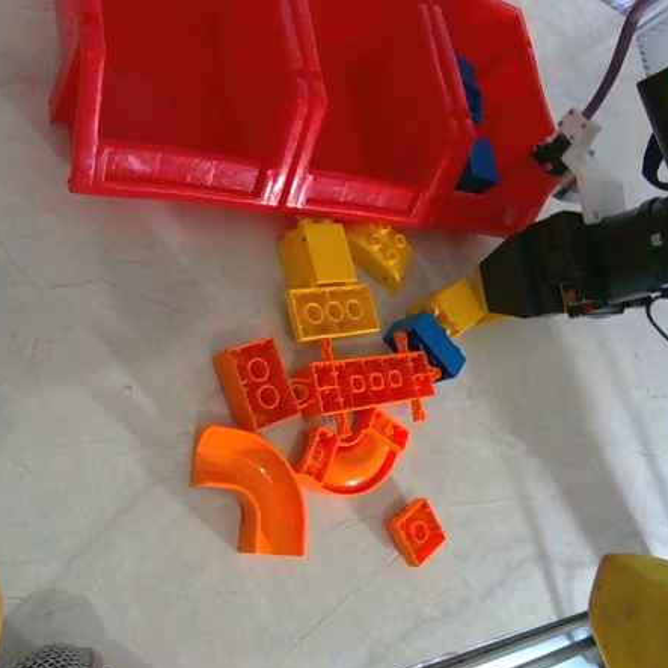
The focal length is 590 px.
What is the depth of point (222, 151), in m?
0.373
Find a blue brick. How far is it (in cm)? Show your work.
Position in the image: (425, 344)
Edges: (396, 321), (463, 365)
Apparent size = √((463 − 396)² + (365 − 321)²) = 80 px
Physical size ≈ 5.5 cm
Distance = focal length × physical size ÷ apparent size = 590 × 5.5 ÷ 80 = 40.6 cm
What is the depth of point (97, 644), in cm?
27.3
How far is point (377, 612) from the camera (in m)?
0.359
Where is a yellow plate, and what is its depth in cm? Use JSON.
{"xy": [332, 312], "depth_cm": 37.3}
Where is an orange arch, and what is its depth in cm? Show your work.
Position in the image: (252, 483)
Edges: (204, 427), (300, 555)
Apparent size = √((300 − 204)² + (555 − 427)²) = 160 px
Physical size ≈ 8.8 cm
Distance = focal length × physical size ÷ apparent size = 590 × 8.8 ÷ 160 = 32.5 cm
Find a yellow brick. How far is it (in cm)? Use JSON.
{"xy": [463, 302], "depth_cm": 42.4}
